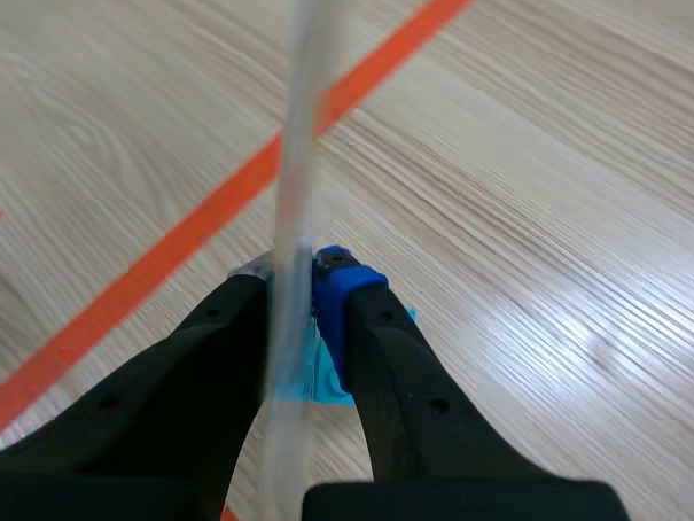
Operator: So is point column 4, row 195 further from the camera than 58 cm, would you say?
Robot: No
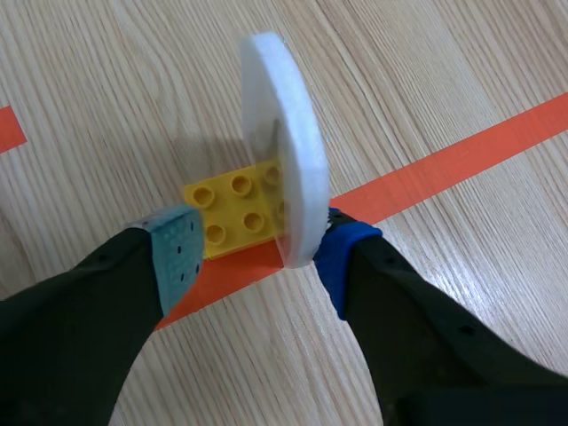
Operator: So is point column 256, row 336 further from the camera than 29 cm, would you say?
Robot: No
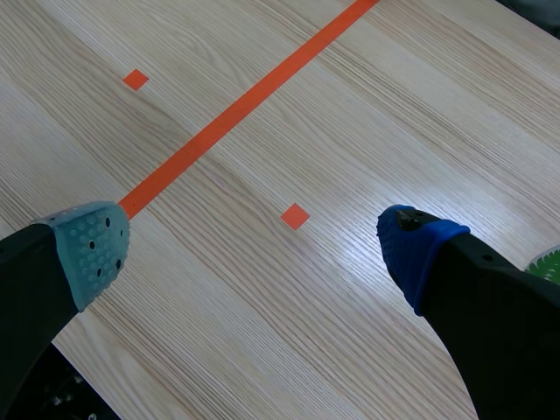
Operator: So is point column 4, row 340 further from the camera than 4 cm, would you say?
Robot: Yes
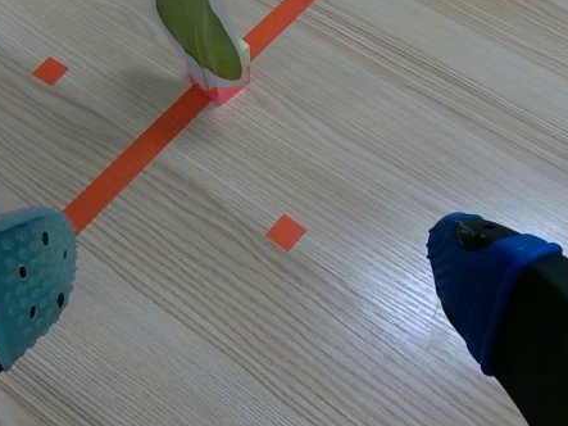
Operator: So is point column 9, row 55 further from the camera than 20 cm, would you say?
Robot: Yes
